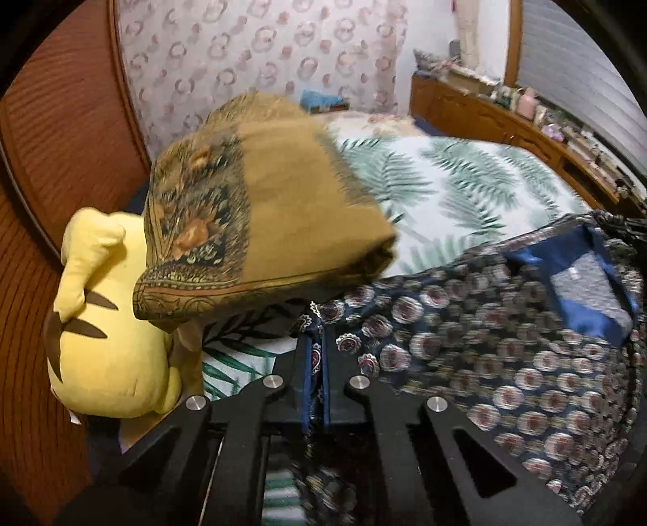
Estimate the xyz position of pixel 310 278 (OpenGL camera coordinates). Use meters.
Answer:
(-0.003, -0.003, -0.120)

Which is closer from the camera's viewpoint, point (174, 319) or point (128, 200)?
point (174, 319)

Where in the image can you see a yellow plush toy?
(104, 344)

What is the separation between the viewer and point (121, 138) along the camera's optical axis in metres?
0.61

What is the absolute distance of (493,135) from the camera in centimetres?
112.7

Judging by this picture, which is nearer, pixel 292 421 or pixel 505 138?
pixel 292 421

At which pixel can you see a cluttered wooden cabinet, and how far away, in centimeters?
(505, 121), 99.1 centimeters

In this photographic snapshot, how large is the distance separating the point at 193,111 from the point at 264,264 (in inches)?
76.97

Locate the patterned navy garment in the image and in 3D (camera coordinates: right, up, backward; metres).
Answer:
[466,348], at (0.074, -0.038, -0.104)

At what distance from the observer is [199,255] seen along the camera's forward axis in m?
0.12

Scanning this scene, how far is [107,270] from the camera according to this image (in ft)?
0.95

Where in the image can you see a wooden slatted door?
(61,134)

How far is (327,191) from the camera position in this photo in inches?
5.54

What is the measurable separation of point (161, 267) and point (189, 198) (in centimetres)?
7.2

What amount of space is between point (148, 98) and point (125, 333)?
74.68 inches

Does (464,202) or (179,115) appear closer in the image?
(464,202)

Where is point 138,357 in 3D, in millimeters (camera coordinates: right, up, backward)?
(-237, -114, -258)

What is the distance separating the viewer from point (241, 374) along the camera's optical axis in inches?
4.76

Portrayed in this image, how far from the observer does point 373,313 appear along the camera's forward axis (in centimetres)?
12.7

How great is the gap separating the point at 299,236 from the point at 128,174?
95.8 centimetres

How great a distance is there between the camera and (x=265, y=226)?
130 millimetres

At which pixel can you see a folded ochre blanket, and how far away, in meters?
[275,210], 0.135 meters
